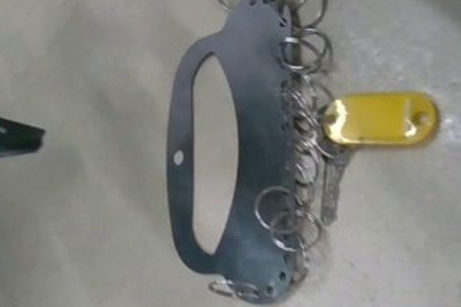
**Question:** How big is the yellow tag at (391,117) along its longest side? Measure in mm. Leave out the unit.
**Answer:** 50

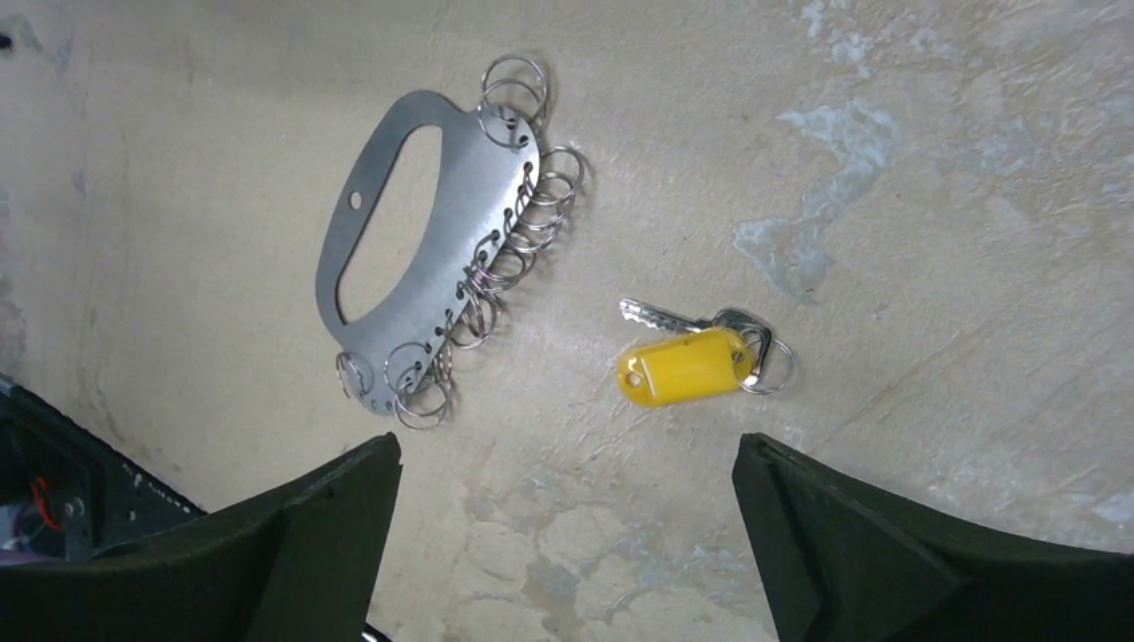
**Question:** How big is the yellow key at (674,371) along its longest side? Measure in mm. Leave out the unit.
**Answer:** 47

